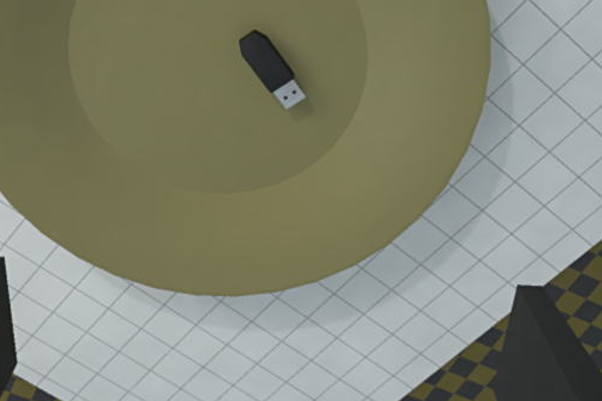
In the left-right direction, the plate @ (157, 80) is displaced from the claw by 5.9 centimeters to the left.
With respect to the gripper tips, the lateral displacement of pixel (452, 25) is 8.2 centimeters to the right.
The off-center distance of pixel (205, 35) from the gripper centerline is 3.4 centimeters to the left.
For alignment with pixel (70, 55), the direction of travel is left.
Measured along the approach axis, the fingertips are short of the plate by 22.9 centimeters.
